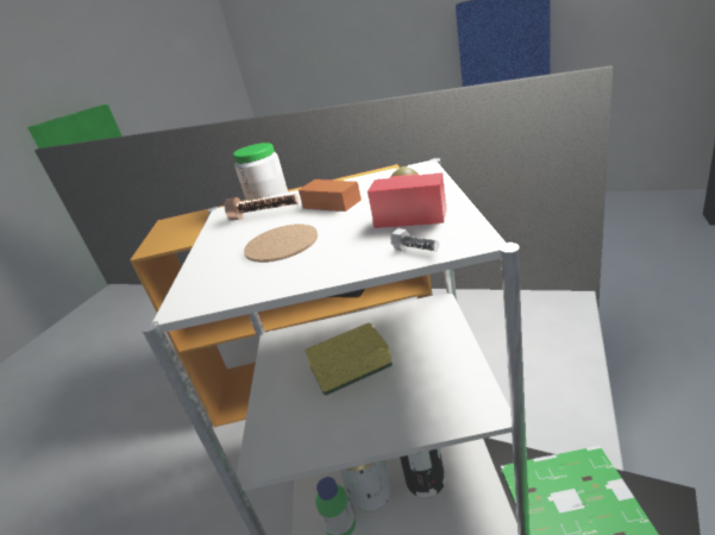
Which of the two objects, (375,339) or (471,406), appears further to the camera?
(375,339)

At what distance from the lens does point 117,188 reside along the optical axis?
147.6cm

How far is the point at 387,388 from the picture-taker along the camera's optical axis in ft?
2.095

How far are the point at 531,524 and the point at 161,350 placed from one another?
581 mm

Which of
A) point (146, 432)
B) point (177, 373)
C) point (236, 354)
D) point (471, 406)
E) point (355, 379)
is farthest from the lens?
point (236, 354)

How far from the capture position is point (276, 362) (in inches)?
29.07

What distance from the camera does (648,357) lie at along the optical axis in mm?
1802

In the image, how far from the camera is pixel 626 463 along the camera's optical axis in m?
1.453

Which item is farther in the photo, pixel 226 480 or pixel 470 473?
pixel 470 473

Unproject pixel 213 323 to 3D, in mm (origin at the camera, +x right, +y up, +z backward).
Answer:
(-297, -117, -954)

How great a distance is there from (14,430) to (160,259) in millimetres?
635

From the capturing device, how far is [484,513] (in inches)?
27.74

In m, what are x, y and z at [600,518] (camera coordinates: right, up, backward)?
(0.349, -0.362, -0.661)

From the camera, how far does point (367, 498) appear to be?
0.725 m

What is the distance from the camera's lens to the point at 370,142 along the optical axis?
1.114 metres

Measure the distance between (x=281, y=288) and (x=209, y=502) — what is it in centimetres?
59.1

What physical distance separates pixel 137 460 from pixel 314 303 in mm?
488
